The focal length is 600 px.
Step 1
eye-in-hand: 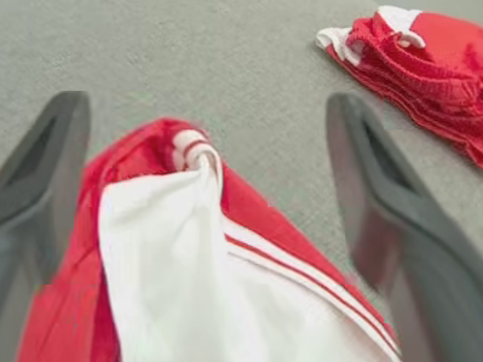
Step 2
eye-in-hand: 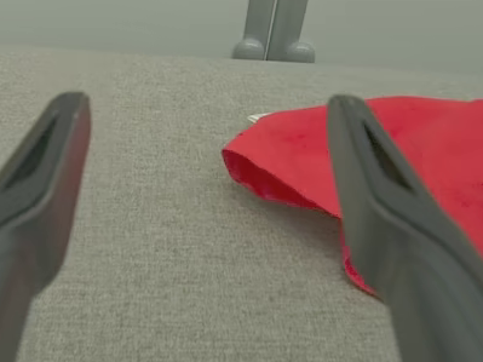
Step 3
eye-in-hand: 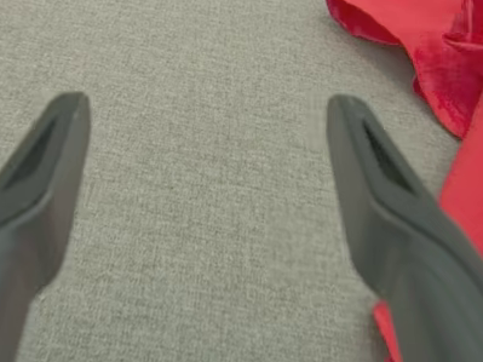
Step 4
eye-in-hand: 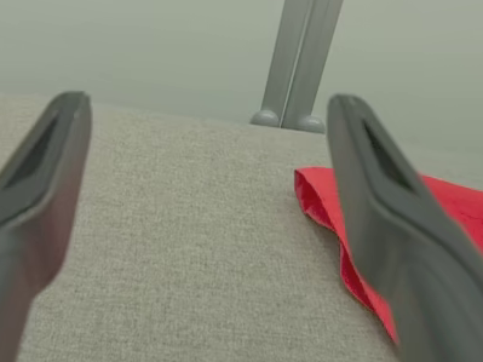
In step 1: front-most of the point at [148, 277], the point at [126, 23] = the point at [148, 277]
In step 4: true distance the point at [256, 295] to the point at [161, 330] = 0.057 m
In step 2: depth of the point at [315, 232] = 0.279 m
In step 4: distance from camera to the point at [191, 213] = 0.375 m
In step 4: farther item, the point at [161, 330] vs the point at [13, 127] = the point at [13, 127]
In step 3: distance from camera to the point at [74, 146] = 0.094 m
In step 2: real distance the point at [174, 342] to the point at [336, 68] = 0.274 m
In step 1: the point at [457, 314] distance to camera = 0.071 m
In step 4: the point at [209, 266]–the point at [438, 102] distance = 0.600 m
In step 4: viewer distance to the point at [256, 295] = 0.328 m
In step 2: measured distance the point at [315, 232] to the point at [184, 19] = 0.485 m
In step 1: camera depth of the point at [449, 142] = 0.437 m
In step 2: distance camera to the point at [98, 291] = 0.238 m
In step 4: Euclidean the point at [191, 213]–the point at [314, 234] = 0.077 m
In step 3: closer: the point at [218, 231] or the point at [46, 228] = the point at [46, 228]
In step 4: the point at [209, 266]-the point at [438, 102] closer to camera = the point at [209, 266]
